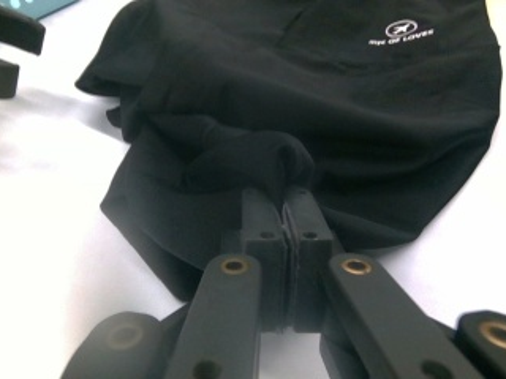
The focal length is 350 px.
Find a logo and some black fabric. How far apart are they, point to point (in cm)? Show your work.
Logo: pixel (402, 27), depth: about 26.7 cm
Black fabric: pixel (277, 97), depth: about 17.5 cm
Offset across the image: about 13.3 cm
Depth offset = 26.7 - 17.5 = 9.2 cm
Distance = sqrt(offset across the image^2 + depth offset^2) = sqrt(13.3^2 + 9.2^2) = 16.2 cm
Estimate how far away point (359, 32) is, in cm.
27.3
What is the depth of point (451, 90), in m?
0.212
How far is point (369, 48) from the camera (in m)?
0.258
